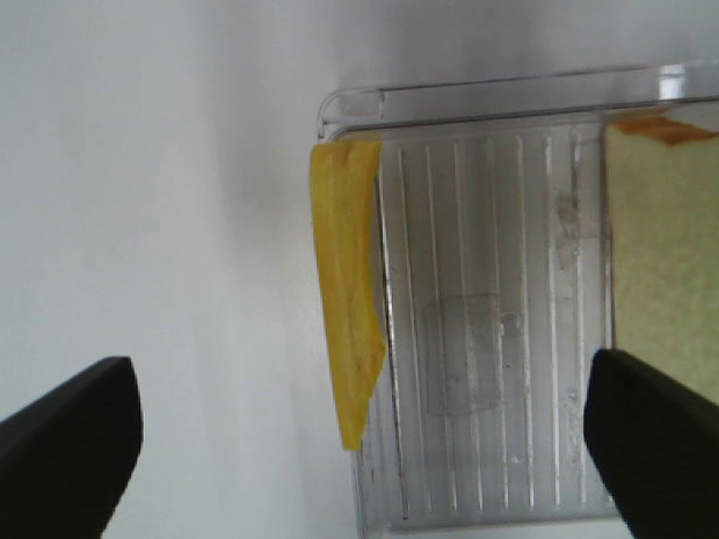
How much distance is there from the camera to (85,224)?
230 millimetres

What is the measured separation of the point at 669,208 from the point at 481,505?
0.150 m

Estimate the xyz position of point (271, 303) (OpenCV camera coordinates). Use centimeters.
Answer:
(-3.6, 1.4, 23.7)

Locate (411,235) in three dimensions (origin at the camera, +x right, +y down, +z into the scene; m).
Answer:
(0.021, -0.014, 0.231)

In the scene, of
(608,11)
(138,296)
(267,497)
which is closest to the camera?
(608,11)

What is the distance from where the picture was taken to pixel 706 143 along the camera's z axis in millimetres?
162

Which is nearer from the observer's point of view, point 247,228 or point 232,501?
point 247,228

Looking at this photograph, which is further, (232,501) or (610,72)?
(232,501)

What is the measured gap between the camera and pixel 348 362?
0.580ft

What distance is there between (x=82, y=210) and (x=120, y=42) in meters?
0.067

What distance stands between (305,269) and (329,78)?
3.00 inches

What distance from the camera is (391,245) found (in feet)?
0.760

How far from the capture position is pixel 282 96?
0.719ft

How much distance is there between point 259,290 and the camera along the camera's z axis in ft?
0.773

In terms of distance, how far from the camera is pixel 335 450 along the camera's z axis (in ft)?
0.823

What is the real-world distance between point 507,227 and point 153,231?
5.59 inches

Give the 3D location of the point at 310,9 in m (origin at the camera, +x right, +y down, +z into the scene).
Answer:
(-0.019, -0.098, 0.213)

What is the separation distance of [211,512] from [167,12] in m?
0.208

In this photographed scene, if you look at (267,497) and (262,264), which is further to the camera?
(267,497)

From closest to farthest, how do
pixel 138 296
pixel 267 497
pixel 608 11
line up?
pixel 608 11, pixel 138 296, pixel 267 497

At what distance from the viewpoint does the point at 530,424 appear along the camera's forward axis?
9.73 inches

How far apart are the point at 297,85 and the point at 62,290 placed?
0.126 m

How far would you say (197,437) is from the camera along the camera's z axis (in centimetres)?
25.0
